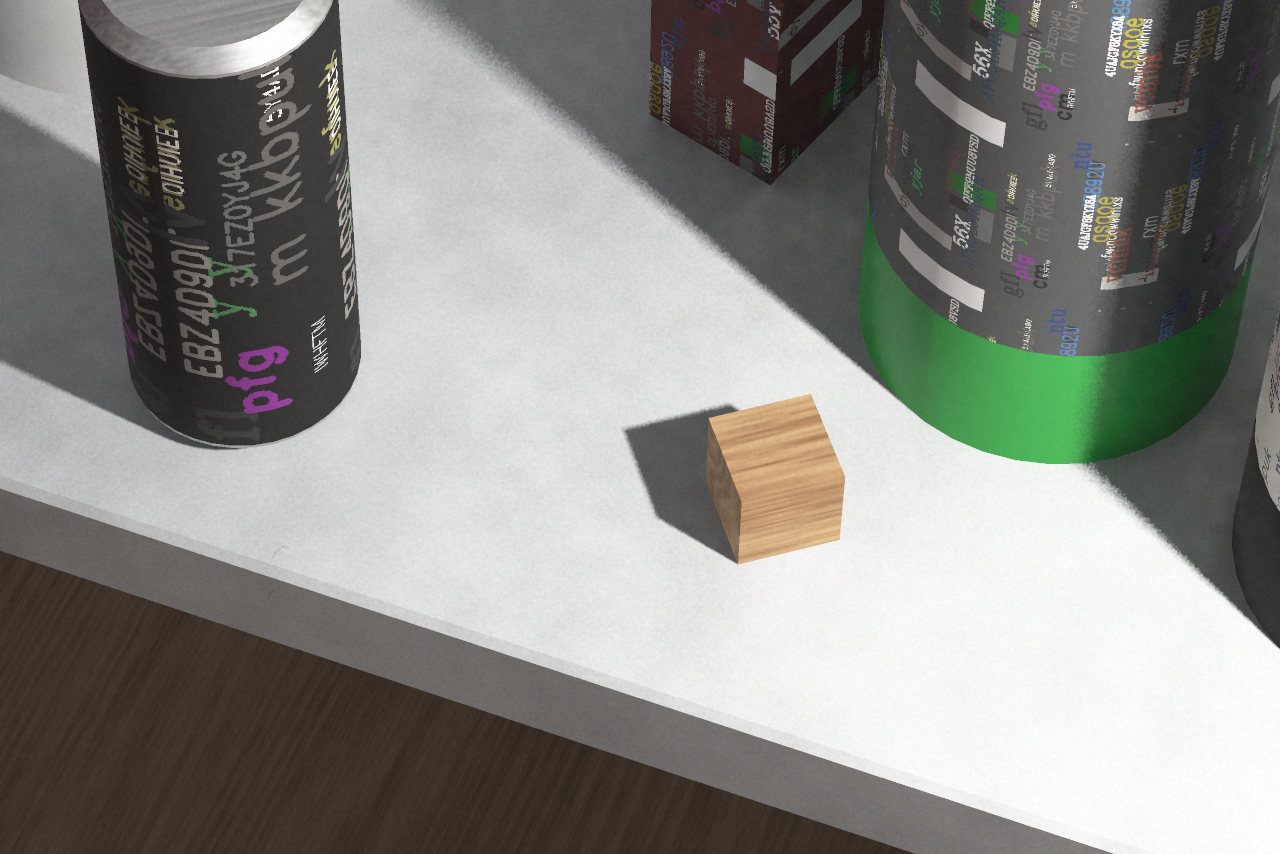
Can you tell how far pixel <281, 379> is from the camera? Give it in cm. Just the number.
92.3

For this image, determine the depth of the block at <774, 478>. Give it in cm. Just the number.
91.2

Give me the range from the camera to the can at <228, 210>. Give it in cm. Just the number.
87.3

